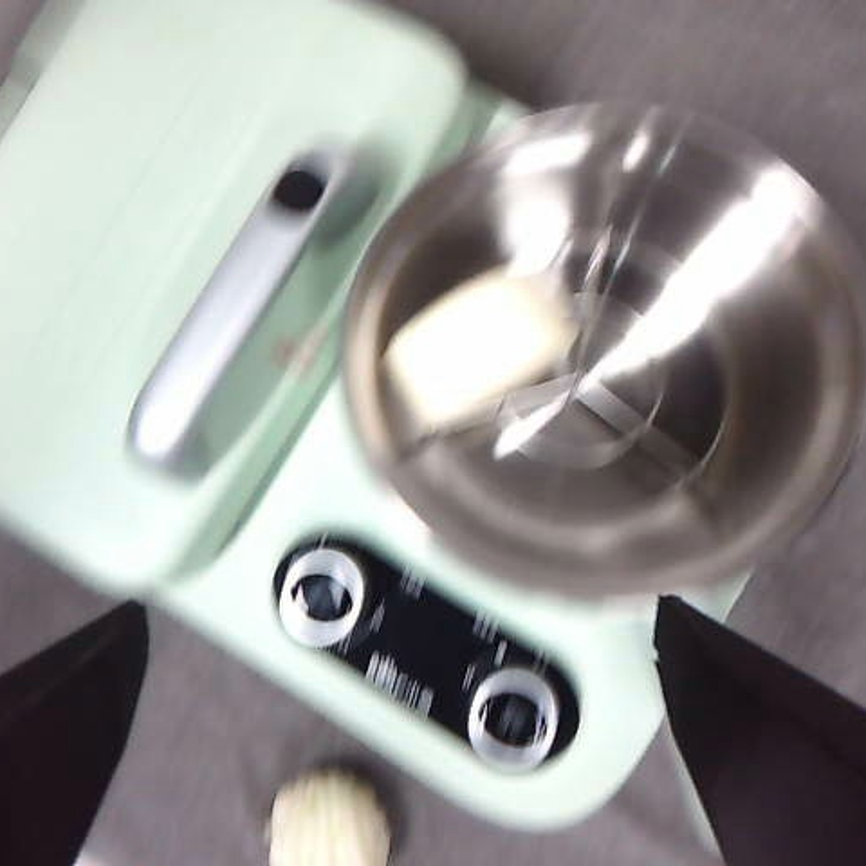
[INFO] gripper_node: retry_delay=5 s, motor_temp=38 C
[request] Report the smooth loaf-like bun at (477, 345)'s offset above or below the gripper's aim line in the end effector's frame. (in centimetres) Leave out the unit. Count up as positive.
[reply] +0.5
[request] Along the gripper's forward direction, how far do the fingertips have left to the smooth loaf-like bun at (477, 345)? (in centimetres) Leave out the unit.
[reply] 14.3
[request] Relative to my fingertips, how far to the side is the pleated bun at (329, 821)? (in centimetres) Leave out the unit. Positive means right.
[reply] -3.1
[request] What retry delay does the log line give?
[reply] The retry delay is 5 s.
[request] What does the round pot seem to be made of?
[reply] It seems to be made of shiny metal, like stainless steel.
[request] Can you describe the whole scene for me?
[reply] A mint green appliance with a handle and two round knobs sits on a grey surface, with a shiny round pot on its right side. A smooth, pale, bun-like item is inside the pot, and another pale item lies in front of the appliance. Two dark gripper fingers show at the lower left and right, and the picture is a little blurry.
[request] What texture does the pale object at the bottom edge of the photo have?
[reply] It has ridges or pleats running along its surface.
